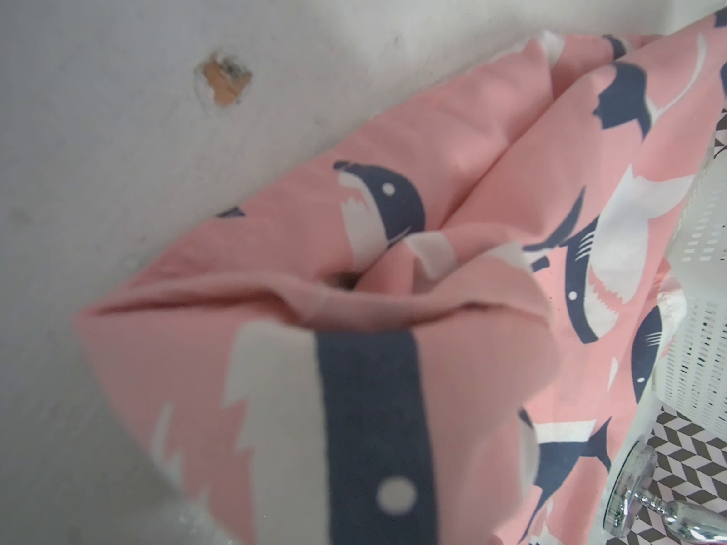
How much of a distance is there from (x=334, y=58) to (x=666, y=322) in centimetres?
29.0

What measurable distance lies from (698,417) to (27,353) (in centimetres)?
63.0

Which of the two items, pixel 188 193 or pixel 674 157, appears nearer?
pixel 188 193

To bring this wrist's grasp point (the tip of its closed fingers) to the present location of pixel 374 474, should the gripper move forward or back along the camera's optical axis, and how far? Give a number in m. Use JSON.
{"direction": "back", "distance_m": 0.041}

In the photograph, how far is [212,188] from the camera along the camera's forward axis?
0.225 feet

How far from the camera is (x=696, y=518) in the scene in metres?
0.465

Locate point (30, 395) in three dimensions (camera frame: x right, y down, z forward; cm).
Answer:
(-6.4, 2.2, 5.6)

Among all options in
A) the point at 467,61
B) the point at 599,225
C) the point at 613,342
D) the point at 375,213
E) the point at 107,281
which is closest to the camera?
the point at 107,281

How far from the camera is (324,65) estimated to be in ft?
0.257

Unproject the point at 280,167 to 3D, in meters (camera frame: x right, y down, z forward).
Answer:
(-0.021, -0.024, 0.077)

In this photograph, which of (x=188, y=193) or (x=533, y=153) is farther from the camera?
(x=533, y=153)

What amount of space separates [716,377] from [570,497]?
0.279 m

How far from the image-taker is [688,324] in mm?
327

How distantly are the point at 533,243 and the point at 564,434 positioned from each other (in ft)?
0.442

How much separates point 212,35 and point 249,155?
22 mm

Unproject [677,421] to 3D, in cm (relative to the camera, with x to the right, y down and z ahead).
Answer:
(62.0, 27.6, 60.7)

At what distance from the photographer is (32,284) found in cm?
5.4

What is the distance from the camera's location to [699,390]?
0.371m

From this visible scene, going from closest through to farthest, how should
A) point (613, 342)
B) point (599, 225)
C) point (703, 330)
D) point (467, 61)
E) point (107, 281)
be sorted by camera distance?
1. point (107, 281)
2. point (467, 61)
3. point (599, 225)
4. point (613, 342)
5. point (703, 330)

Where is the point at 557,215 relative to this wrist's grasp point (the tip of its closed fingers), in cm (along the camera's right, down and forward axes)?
(6.1, -7.0, 0.1)

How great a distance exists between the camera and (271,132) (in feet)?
0.243

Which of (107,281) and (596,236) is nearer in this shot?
(107,281)

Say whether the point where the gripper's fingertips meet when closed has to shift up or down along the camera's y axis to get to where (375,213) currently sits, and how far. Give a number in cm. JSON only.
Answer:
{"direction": "up", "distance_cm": 6.8}

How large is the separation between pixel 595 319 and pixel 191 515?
192 mm

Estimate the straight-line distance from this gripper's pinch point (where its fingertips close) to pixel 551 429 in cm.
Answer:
12.2

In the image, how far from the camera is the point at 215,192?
0.227 ft

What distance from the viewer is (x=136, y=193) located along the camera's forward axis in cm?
6.1
